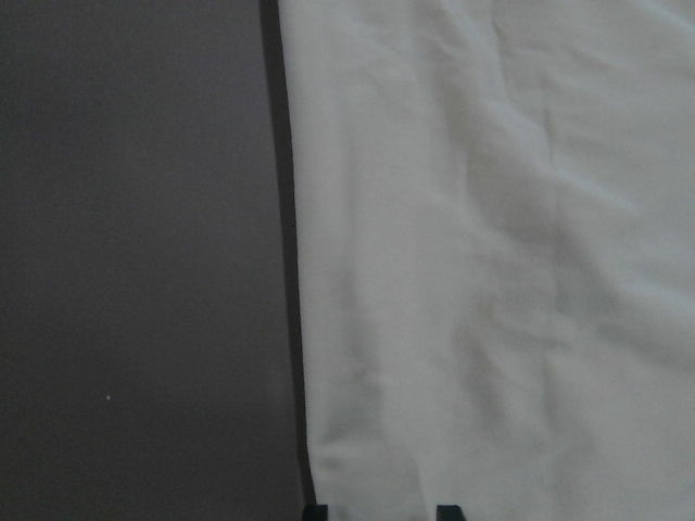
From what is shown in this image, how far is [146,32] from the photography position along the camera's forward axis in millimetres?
165

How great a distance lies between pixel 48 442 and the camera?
14.9 centimetres

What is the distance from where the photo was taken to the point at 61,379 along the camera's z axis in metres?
0.151

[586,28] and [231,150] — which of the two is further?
[586,28]

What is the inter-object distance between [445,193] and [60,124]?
0.414 feet

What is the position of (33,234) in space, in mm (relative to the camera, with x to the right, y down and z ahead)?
(-96, -9, 153)

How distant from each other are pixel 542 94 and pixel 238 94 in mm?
107

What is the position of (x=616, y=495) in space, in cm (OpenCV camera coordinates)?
(8.6, 7.5, 16.2)

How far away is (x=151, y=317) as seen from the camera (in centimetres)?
15.7

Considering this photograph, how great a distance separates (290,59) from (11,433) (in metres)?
0.145

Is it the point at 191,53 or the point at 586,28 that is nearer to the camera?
the point at 191,53

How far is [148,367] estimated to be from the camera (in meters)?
0.156

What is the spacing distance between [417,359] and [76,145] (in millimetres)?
128

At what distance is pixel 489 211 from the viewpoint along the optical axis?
6.84 inches

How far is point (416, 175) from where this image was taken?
0.173 m

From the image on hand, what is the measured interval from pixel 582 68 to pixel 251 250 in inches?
5.40

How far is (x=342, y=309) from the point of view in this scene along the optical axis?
164mm

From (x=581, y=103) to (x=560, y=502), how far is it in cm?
13.7

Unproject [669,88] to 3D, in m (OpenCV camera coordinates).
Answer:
(0.122, -0.066, 0.190)

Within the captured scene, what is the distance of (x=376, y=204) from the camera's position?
0.556 ft

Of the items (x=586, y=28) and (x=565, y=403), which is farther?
(x=586, y=28)
